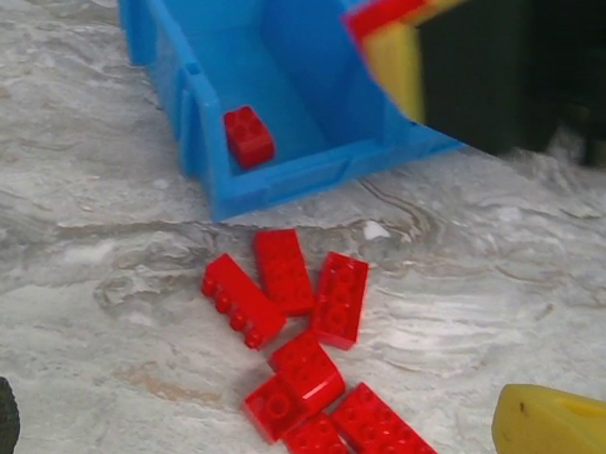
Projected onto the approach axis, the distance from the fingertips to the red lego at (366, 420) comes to 15.9 centimetres.
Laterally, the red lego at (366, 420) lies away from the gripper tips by 7.5 centimetres to the right.
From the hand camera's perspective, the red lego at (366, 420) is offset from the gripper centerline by 17.2 centimetres down.
